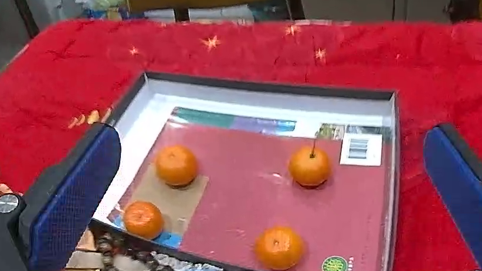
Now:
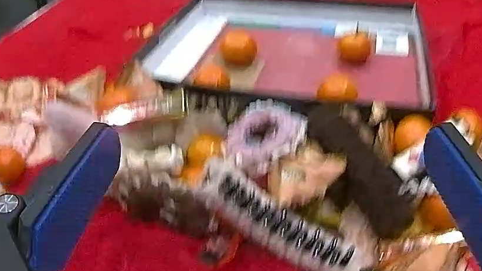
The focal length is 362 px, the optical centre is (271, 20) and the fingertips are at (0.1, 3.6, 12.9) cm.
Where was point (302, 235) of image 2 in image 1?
out of view
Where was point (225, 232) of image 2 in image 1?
out of view
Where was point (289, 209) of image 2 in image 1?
out of view
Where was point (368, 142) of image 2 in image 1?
out of view
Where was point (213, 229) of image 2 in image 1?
out of view
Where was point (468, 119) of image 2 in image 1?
out of view
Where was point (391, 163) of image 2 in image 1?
out of view
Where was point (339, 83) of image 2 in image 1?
[280, 240]
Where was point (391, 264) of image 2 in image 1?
out of view
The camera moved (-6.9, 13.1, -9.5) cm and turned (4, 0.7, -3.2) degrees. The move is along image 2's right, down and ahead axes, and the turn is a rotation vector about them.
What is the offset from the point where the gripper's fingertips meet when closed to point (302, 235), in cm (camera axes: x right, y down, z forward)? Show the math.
Match in image 1: out of view, so can't triangulate
Depth by eye ≈ 19.8 cm
Right of the camera ≈ 2.0 cm
Down from the camera ≈ 13.5 cm
From the fingertips = (right, down, depth) − fingertips = (2.0, 13.5, 19.8) − (0.1, 3.6, 12.9) = (1.9, 9.9, 6.9) cm
Between the fingers? no
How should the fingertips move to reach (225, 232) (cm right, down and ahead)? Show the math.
Match in image 1: out of view, so can't triangulate
Depth by eye ≈ 22.1 cm
Right of the camera ≈ -3.2 cm
Down from the camera ≈ 14.8 cm
From the fingertips = (right, down, depth) − fingertips = (-3.2, 14.8, 22.1) − (0.1, 3.6, 12.9) = (-3.3, 11.2, 9.2) cm
Between the fingers? no
